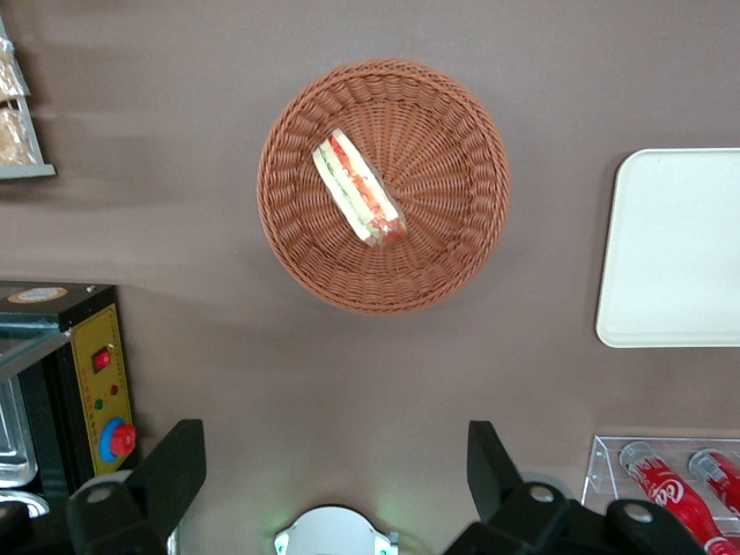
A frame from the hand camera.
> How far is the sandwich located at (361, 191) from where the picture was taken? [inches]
18.7
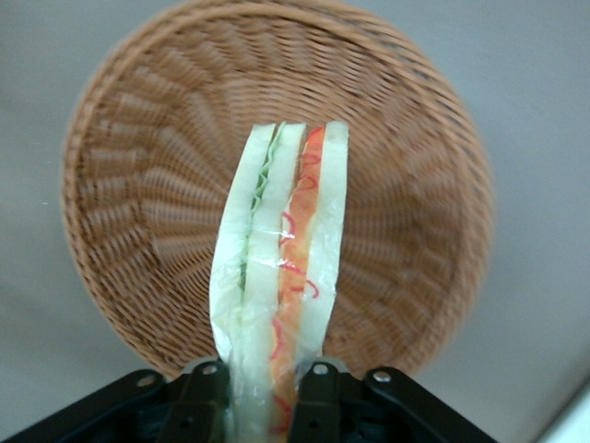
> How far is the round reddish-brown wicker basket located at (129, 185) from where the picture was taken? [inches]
11.1
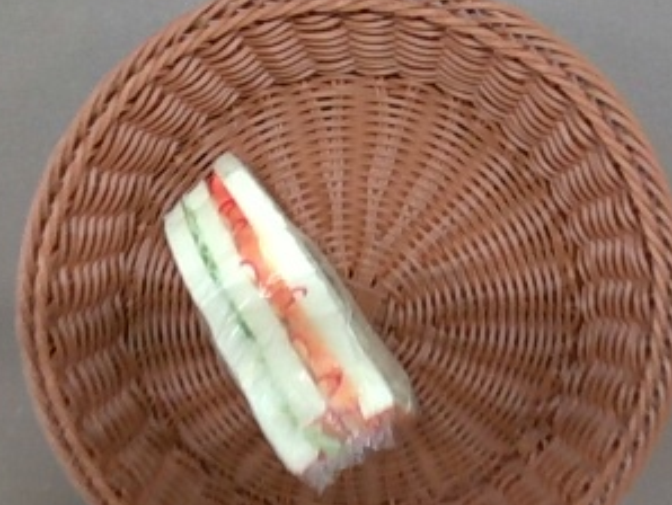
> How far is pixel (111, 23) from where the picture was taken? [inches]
16.6
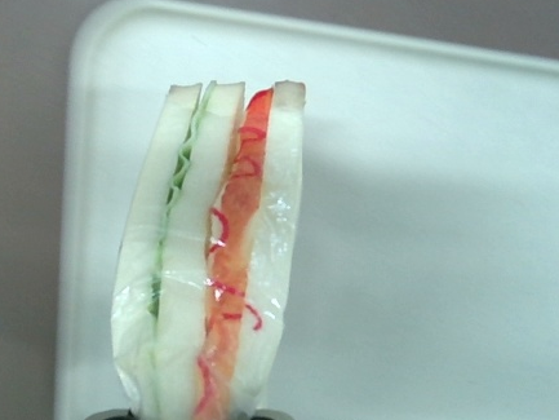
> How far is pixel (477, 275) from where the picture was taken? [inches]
10.9
